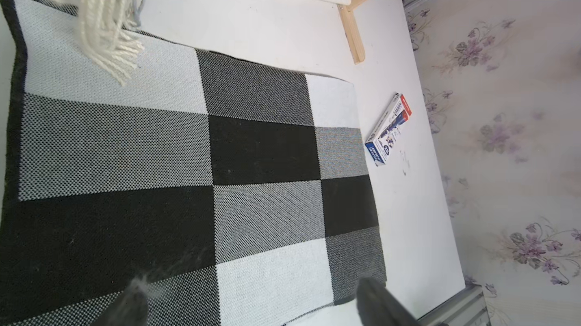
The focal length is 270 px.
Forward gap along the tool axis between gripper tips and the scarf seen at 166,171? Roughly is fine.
16 centimeters
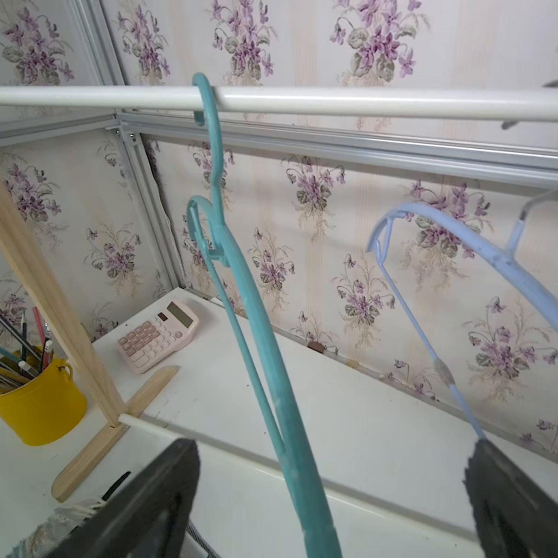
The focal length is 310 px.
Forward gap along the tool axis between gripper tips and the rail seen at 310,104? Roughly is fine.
13 centimeters
